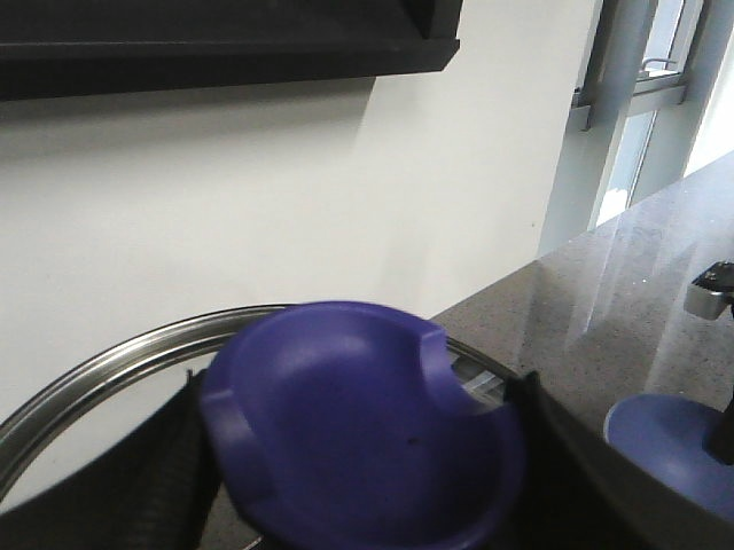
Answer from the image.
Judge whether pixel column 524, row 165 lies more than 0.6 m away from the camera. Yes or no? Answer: Yes.
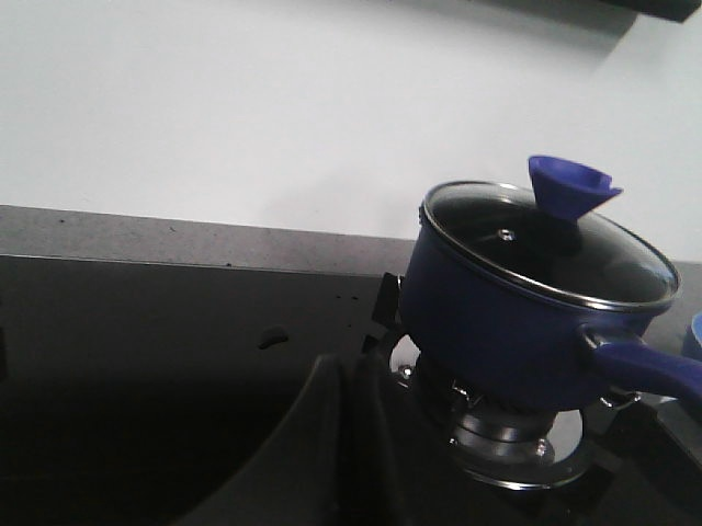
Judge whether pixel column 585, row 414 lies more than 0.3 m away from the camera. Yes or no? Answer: Yes.
